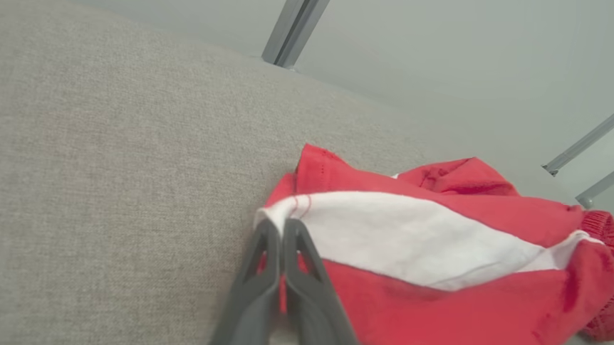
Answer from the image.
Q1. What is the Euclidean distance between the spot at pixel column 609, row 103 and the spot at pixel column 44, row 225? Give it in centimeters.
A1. 123.7 cm.

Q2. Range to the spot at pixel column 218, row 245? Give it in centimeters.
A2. 15.3 cm.

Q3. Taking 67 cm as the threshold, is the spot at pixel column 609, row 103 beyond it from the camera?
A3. Yes.

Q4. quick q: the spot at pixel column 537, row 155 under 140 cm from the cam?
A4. Yes.

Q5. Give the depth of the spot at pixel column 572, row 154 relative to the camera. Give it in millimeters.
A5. 1067 mm.

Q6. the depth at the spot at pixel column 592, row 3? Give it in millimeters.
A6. 704 mm.

